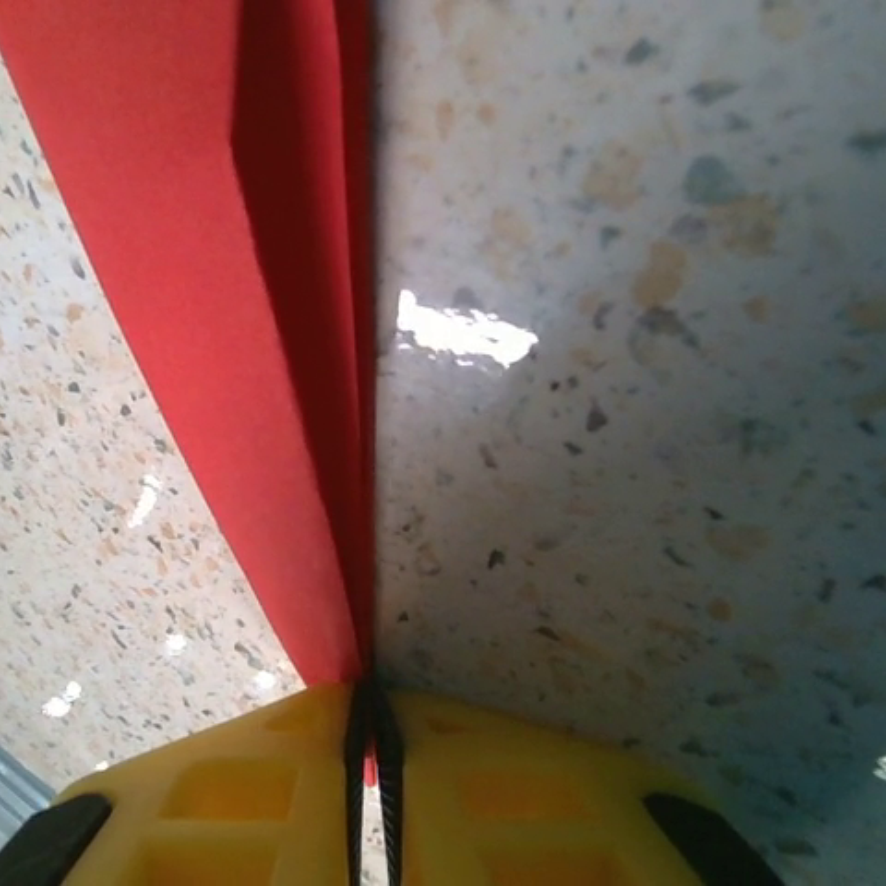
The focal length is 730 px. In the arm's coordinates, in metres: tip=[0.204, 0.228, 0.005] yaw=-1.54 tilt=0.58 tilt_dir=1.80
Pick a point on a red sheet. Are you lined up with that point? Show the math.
Red sheet: at (203, 128)
Where the gripper would land: (379, 713)
Offset right in the image ~ -0.014 m
Offset up in the image ~ 0.070 m
Image right, in the arm's axes = (cos(yaw), sin(yaw)) = (cos(-1.54), sin(-1.54)) = (0.031, -1.000)
Image up, in the arm's axes = (-sin(yaw), cos(yaw)) = (1.000, 0.031)
Move = offset right * image right + offset up * image up = -0.014 * (0.031, -1.000) + 0.070 * (1.000, 0.031) = (0.070, 0.016) m
Target = tip + move = (0.204, 0.228) + (0.070, 0.016) = (0.274, 0.244) m
Distance to move = sqrt(0.070**2 + 0.016**2) = 0.072 m
Lined up (within 0.02 m)? 0.072 >= 0.02, so no
